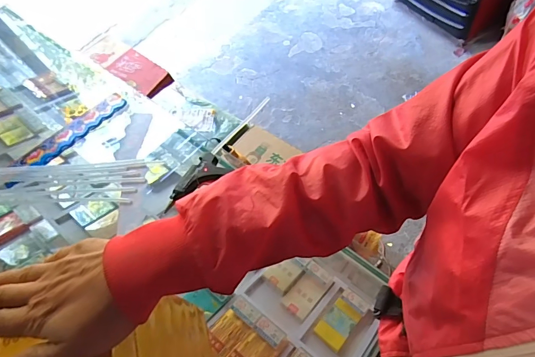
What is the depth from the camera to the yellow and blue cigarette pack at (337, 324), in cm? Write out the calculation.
Opposite edges: (355, 306), (323, 343)
True size across the view ≈ 8.9 cm
Apparent size = √((355 - 323)² + (343 - 306)²) = 49 px
Focal length ≈ 360 px
Depth = focal length · true size / apparent size = 360 · 8.9 / 49 = 65.4 cm
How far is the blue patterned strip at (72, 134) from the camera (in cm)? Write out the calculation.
Opposite edges: (25, 166), (120, 96)
True size across the view ≈ 22.4 cm
Apparent size = √((120 - 25)² + (166 - 96)²) = 118 px
Depth = focal length · true size / apparent size = 360 · 22.4 / 118 = 68.3 cm
